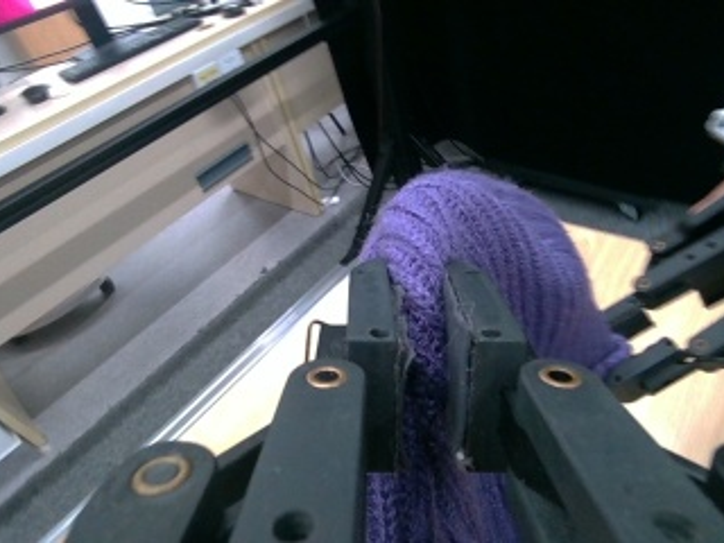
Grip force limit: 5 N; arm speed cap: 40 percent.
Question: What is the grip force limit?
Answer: The grip force limit is 5 N.

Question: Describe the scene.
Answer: A black gripper holds a purple knitted item above a light wooden surface. Another black gripper is partly in view on the right. Behind them are a desk with a keyboard on it, some loose cables, a grey floor and a black backdrop.

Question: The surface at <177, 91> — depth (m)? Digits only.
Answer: 1.35

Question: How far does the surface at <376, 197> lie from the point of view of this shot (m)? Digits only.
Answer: 1.61

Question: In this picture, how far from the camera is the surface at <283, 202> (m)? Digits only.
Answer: 1.98

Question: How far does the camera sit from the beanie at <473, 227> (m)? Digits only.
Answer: 0.13

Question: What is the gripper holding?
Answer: The gripper is holding a purple knitted item between its jaws.

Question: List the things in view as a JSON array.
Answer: ["purple knitted item", "black gripper jaws", "second black gripper", "wooden surface", "desk", "keyboard", "cables", "black backdrop"]

